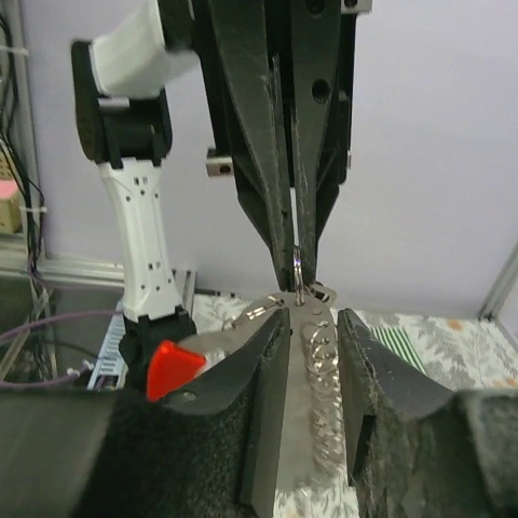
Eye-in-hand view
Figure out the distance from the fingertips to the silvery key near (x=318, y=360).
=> 3.0 cm
